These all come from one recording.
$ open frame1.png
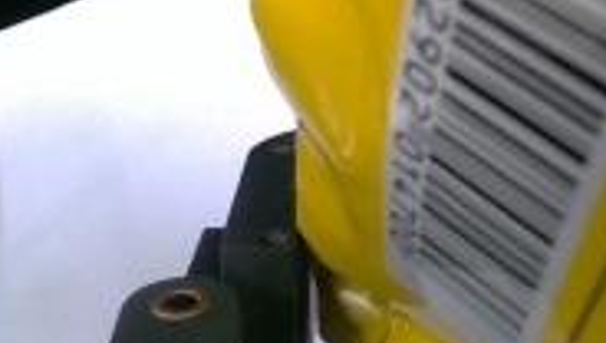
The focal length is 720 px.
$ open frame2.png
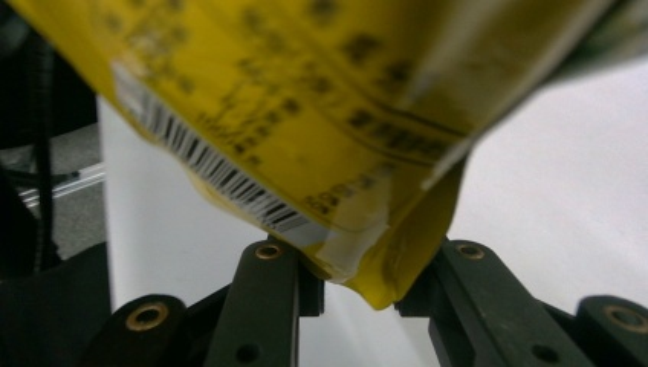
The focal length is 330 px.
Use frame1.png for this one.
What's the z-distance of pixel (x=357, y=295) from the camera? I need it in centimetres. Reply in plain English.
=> Its depth is about 8.8 cm.
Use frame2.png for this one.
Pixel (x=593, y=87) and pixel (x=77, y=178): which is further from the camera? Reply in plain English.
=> Probably pixel (x=77, y=178).
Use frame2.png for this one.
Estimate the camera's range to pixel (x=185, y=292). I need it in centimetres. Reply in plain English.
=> It's 15.5 cm away.
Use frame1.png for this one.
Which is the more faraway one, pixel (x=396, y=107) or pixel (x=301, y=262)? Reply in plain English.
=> That's pixel (x=301, y=262).
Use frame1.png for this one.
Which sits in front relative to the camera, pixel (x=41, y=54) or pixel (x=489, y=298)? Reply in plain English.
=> Pixel (x=489, y=298) is nearer the lens.
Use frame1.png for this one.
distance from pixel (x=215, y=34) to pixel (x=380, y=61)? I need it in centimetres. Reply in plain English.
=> About 31.8 cm apart.
